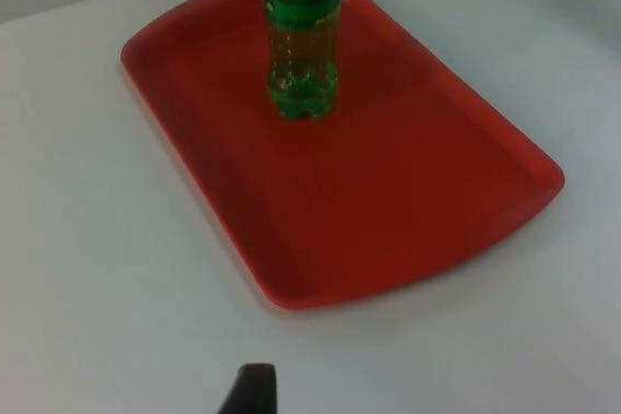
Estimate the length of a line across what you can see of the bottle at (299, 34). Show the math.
Actual span ≈ 5.3 cm
Edges: (269, 34), (336, 34)
Span in pixels = 336 - 269 = 67 px
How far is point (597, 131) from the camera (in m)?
0.57
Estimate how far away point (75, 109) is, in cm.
60.3
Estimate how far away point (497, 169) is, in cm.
53.9
